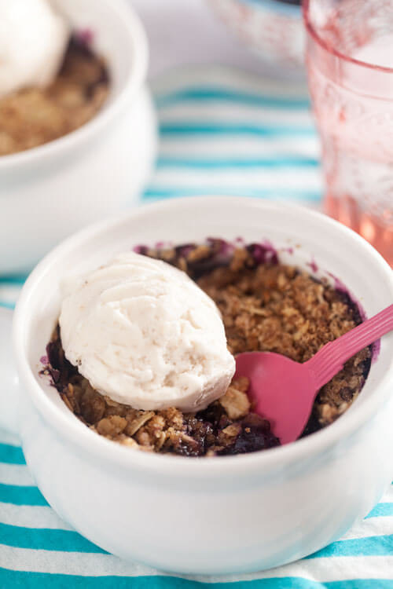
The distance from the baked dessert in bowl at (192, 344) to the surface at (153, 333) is 13 mm.
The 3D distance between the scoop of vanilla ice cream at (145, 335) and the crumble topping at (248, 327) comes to 45 mm.
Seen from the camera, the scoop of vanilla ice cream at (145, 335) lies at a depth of 323 mm.
